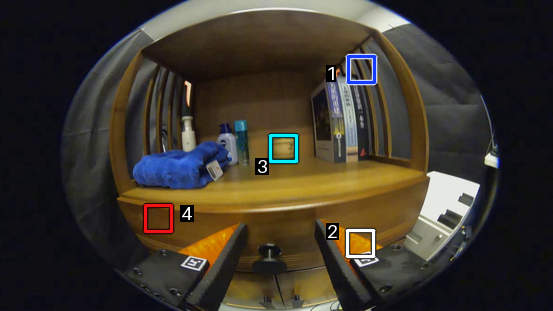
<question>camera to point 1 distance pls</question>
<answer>30.7 centimeters.</answer>
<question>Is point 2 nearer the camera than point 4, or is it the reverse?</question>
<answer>Point 2.</answer>
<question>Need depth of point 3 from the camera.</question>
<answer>45.0 centimeters.</answer>
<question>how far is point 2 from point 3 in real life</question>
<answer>38.4 centimeters.</answer>
